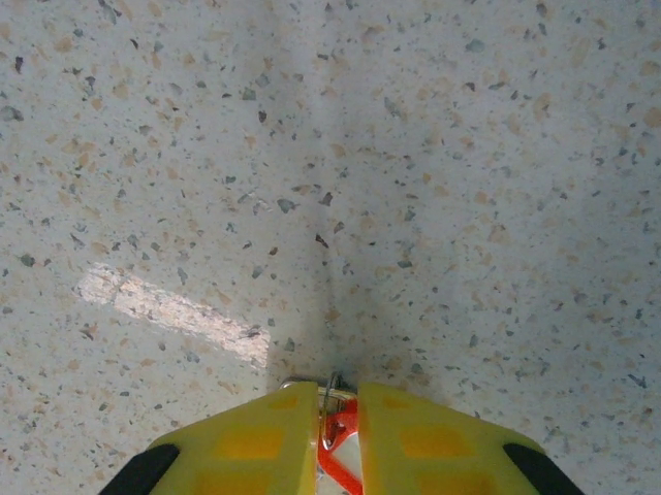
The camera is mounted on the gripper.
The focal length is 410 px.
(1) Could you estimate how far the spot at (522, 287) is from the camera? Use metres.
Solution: 0.097
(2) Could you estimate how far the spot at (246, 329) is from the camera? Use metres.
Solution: 0.104
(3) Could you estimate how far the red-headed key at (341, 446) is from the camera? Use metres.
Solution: 0.107
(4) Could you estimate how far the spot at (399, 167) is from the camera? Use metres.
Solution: 0.093
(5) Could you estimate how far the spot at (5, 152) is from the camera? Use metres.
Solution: 0.100
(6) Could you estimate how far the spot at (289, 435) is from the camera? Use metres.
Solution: 0.067
